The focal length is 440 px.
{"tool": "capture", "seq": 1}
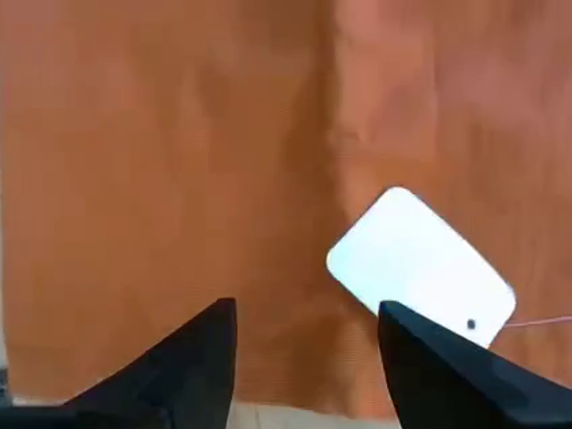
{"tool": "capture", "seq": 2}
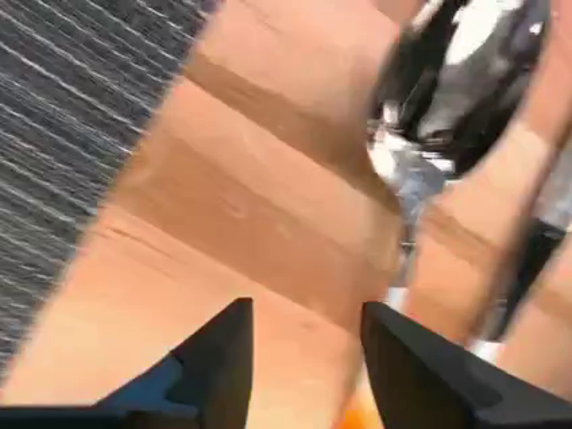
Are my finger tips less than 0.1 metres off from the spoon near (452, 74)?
yes
